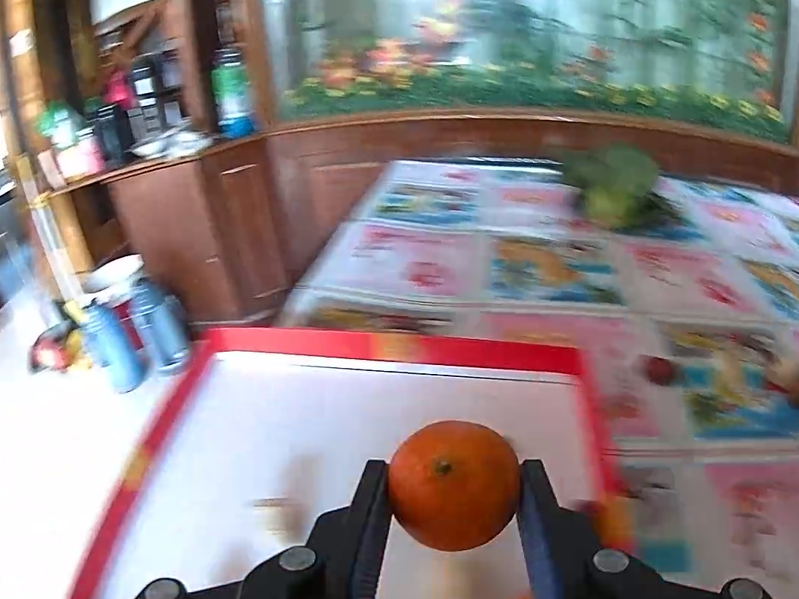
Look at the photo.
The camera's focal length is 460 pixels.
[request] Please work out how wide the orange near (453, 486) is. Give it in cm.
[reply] Somewhere near 3.1 cm.
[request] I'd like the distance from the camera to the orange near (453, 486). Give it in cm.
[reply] Looks like 10.1 cm.
